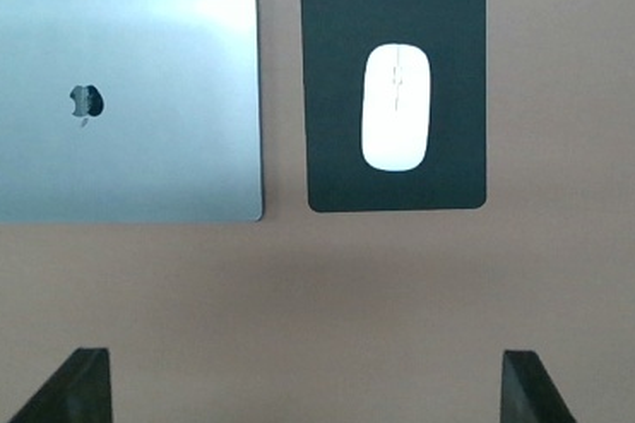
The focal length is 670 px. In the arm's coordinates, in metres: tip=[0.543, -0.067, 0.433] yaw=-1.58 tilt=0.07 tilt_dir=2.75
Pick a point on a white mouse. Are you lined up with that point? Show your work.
White mouse: at (399, 72)
Where the gripper would land: (350, 111)
Gap right in the picture ≈ 0.045 m
Gap up in the picture ≈ 0.033 m
Picture right, in the arm's axes = (cos(yaw), sin(yaw)) = (cos(-1.58), sin(-1.58)) = (-0.009, -1.000)
Picture up, in the arm's axes = (-sin(yaw), cos(yaw)) = (1.000, -0.009)
Move = gap right × picture right + gap up × picture up = 0.045 × (-0.009, -1.000) + 0.033 × (1.000, -0.009) = (0.033, -0.045) m
Target = tip + move = (0.543, -0.067) + (0.033, -0.045) = (0.576, -0.112) m
Distance to move = √(0.033² + (-0.045)²) = 0.056 m
Lined up (within 0.02 m)? 0.056 ≥ 0.02, so no
